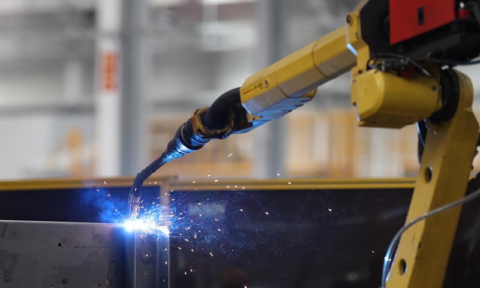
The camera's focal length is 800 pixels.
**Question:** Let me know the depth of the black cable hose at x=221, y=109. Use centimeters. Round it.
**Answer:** About 351 cm from the camera.

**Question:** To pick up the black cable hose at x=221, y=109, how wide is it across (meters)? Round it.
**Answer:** Best guess: 0.08 m.

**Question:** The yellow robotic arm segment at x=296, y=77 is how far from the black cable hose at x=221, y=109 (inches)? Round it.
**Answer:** Approximately 18 in.

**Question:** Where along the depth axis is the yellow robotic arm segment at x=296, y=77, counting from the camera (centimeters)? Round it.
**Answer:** Roughly 319 cm.

